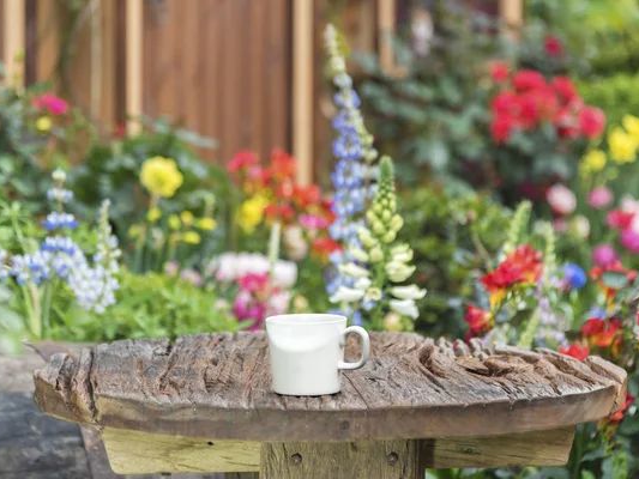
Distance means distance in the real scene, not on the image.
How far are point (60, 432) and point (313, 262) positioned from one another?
3613mm

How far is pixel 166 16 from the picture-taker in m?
9.80

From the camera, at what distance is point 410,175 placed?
1021cm

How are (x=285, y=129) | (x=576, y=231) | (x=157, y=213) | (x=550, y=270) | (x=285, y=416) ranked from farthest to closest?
(x=285, y=129)
(x=576, y=231)
(x=157, y=213)
(x=550, y=270)
(x=285, y=416)

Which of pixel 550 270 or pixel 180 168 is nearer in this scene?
pixel 550 270

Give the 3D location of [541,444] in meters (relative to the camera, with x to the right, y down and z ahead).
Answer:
(0.37, 0.34, 3.00)

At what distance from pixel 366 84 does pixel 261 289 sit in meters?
4.20

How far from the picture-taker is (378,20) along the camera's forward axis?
1091 cm

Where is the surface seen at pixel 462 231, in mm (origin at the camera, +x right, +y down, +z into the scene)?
(545, -30, 6842)

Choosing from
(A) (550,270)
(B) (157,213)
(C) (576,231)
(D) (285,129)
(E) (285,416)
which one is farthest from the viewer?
(D) (285,129)

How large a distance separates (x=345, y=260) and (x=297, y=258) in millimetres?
3352

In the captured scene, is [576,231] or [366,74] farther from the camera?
[366,74]

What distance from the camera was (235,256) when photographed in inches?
286

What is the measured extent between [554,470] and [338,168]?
113cm

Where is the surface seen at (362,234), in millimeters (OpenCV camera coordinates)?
(99, -12, 4101)

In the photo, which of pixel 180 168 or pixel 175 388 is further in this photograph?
pixel 180 168

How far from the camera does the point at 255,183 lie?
7.79m

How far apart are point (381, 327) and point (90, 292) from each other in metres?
0.76

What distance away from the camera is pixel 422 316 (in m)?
6.41

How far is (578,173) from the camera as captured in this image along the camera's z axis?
387 inches

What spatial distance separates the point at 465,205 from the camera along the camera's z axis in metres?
6.95

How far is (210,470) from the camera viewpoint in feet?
9.78

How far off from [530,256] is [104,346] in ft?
3.98
